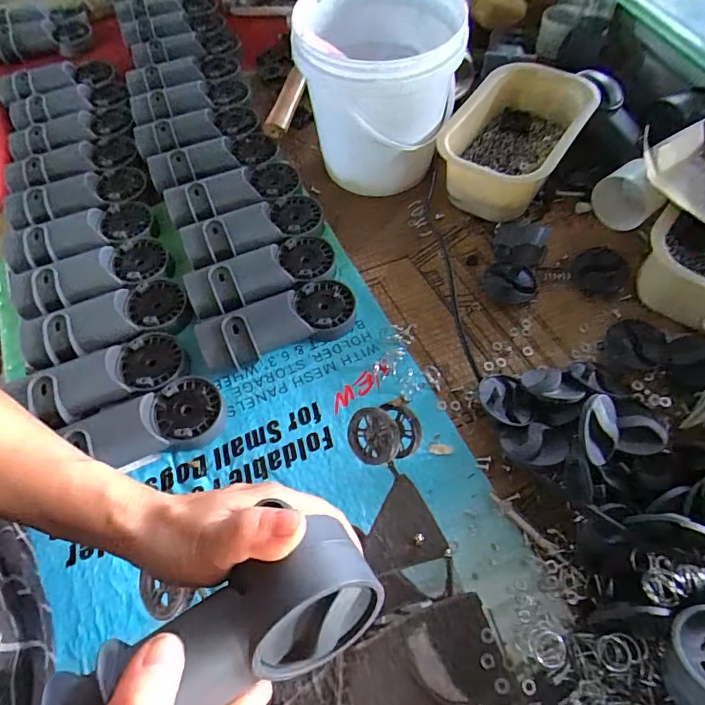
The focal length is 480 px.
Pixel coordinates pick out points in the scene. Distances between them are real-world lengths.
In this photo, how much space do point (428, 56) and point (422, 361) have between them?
295 mm

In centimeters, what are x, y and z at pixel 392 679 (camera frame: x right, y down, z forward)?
(3.0, 24.5, 35.6)

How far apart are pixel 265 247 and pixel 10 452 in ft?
1.088

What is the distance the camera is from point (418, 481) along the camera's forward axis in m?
0.428

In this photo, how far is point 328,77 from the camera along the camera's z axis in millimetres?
466

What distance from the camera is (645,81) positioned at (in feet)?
2.121

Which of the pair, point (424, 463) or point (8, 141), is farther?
point (8, 141)

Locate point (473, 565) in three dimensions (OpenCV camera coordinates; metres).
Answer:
(0.100, 0.177, 0.394)

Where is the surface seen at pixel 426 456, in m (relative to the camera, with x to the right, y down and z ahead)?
(0.068, 0.096, 0.437)

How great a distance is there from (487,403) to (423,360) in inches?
3.17

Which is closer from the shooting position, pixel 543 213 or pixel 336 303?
pixel 336 303

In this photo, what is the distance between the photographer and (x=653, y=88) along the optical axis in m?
0.643

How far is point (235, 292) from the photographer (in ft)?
1.615

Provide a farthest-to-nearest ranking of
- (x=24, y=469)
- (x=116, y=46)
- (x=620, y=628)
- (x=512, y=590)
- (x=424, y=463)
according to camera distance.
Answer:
(x=116, y=46) → (x=424, y=463) → (x=512, y=590) → (x=620, y=628) → (x=24, y=469)

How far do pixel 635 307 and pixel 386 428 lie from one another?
29.7 centimetres

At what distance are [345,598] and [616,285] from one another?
0.454 meters

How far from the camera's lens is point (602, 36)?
0.653 m

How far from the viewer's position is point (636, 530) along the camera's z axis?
0.361 meters

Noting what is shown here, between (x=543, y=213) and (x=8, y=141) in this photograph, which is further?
(x=8, y=141)

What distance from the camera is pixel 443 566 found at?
1.282ft

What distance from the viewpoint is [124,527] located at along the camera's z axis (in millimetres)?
247

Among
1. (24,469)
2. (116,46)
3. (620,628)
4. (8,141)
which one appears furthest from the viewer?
(116,46)

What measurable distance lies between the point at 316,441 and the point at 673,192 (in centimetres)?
42.7
